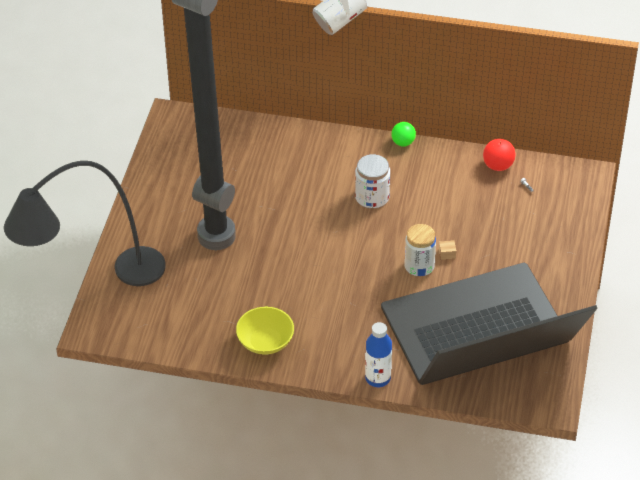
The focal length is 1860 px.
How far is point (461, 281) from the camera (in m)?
4.056
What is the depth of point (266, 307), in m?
3.972
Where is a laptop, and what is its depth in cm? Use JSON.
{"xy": [477, 318], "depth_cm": 398.4}
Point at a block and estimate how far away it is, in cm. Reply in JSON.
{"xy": [447, 250], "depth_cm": 410.0}
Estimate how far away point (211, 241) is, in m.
4.114
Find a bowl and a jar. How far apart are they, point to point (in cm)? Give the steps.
Bowl: pixel (265, 330), depth ≈ 397.6 cm
Jar: pixel (372, 181), depth ≈ 415.6 cm
Gap across the image ≈ 40.1 cm
Depth gap = 415.6 - 397.6 = 18.0 cm
Distance = √(gap across the image² + depth gap²) = √(40.1² + 18.0²) = 44.0 cm
